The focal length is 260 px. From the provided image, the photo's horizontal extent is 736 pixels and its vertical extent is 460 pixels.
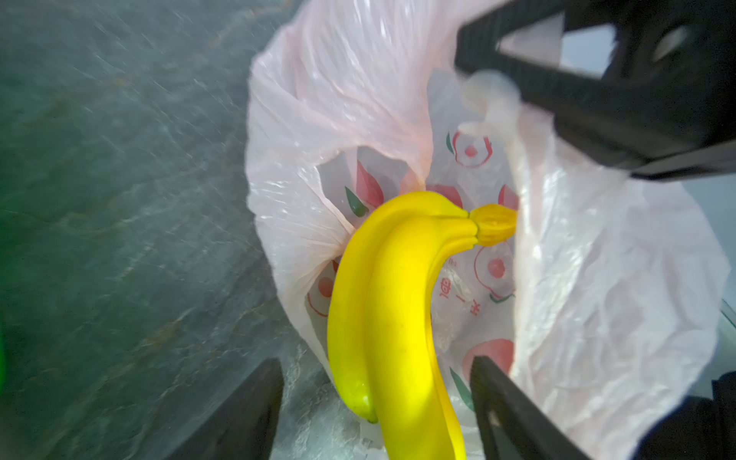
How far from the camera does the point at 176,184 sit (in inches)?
8.34

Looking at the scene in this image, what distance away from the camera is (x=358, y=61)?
11.1 cm

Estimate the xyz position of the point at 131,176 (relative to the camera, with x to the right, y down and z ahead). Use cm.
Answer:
(-18.9, -3.7, 20.3)

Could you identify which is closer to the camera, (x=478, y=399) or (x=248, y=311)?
(x=478, y=399)

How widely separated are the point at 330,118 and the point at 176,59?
0.775ft

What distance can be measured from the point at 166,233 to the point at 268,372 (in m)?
0.167

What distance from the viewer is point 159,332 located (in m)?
0.175

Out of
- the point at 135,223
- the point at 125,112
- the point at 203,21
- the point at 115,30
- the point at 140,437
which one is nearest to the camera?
the point at 140,437

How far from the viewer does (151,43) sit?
0.249 metres

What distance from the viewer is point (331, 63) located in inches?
4.45

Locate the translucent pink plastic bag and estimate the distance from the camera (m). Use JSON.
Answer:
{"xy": [349, 79], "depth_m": 0.116}

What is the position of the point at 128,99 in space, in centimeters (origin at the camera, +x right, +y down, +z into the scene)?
(-21.1, -10.4, 22.4)

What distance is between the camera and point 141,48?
0.244 metres

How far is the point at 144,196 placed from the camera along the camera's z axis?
20.2cm

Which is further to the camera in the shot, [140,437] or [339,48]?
[140,437]

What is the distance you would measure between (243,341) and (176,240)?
8.9 centimetres

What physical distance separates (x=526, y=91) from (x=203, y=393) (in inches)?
9.23

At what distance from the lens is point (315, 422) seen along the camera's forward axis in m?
0.186
